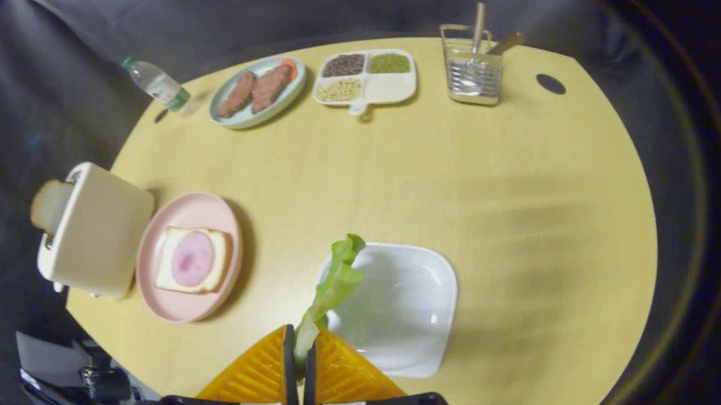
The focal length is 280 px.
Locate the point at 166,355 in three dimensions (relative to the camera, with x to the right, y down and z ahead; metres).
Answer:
(-0.274, 0.260, 0.270)

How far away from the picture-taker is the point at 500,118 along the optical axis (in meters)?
0.352

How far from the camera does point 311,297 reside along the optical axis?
287 millimetres

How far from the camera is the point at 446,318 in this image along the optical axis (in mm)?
247

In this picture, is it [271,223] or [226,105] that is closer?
[271,223]

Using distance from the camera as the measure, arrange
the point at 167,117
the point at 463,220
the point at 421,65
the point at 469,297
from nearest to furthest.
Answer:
1. the point at 469,297
2. the point at 463,220
3. the point at 421,65
4. the point at 167,117

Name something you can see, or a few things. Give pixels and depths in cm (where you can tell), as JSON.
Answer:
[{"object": "bread", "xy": [193, 260], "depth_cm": 31.0}, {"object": "white tray", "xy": [407, 314], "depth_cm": 25.5}, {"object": "leafy greens", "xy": [334, 285]}]

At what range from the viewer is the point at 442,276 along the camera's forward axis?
0.269 meters

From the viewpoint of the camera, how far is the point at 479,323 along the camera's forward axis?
0.241 m

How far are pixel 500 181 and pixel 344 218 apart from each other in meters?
0.201

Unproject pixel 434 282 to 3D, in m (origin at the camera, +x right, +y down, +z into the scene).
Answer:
(0.079, 0.092, 0.266)

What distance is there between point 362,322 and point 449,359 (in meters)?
0.106

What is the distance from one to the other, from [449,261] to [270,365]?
0.230 meters

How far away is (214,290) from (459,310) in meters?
0.288

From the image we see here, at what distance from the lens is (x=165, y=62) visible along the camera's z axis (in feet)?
2.044

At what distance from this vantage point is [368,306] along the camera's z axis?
0.875ft

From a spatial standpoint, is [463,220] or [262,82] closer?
[463,220]

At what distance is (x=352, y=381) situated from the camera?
0.083m
